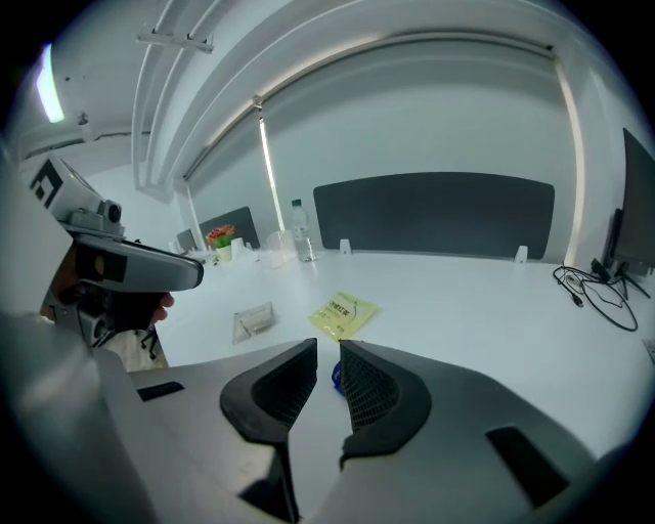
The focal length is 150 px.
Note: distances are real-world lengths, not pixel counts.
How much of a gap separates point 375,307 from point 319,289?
150mm

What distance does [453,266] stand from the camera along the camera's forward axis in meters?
0.351

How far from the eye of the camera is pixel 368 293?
0.328 m

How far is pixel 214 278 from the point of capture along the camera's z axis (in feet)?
1.828

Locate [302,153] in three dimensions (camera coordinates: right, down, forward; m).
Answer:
(-0.143, -0.641, 0.753)

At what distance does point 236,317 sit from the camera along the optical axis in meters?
0.311

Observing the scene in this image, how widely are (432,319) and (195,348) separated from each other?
0.448 m

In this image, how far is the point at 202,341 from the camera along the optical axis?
0.251 metres

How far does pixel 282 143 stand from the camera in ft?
2.553

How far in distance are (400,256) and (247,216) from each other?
0.738 metres

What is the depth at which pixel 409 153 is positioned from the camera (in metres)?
0.525

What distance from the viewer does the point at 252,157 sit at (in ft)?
3.034

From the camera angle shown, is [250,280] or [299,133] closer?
[250,280]

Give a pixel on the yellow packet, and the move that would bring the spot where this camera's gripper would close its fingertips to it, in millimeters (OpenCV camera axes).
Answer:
(344, 314), offset (36, 32, 158)

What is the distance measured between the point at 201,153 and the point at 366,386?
2.182 meters

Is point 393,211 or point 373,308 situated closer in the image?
point 373,308

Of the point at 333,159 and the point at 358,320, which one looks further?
the point at 333,159

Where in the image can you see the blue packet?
(336, 377)

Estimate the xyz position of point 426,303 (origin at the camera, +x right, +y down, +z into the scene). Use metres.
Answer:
(0.188, 0.071, 0.263)
